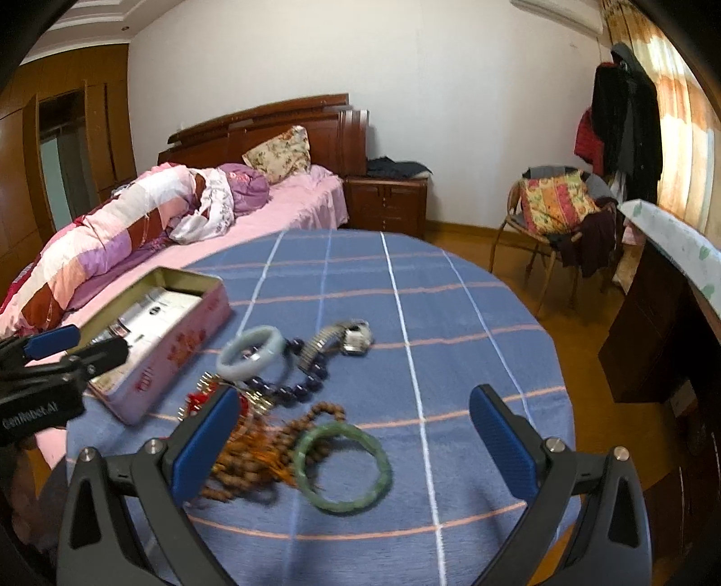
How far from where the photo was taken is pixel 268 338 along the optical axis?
0.873 ft

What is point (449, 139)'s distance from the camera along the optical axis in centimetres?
162.2

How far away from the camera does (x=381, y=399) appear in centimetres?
22.1

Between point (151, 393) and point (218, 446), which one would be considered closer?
point (218, 446)

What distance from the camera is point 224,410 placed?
90 millimetres

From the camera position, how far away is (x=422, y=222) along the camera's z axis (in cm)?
166.3

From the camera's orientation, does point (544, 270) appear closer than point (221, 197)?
No

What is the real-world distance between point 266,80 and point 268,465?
2429 mm

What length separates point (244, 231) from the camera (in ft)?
3.277

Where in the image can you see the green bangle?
[342,466]

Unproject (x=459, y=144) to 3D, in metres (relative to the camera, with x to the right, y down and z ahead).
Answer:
(0.774, -1.183, 1.626)

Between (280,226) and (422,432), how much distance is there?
99.0 centimetres

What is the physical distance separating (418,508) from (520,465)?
0.115 meters

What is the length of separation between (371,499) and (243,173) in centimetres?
143.6

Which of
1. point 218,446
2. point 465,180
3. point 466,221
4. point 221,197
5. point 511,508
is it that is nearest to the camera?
point 218,446

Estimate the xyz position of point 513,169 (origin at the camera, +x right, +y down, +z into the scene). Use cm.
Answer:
(121.0, -103.6, 161.5)

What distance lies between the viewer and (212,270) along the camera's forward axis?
15.88 inches

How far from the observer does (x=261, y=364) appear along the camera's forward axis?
220 millimetres
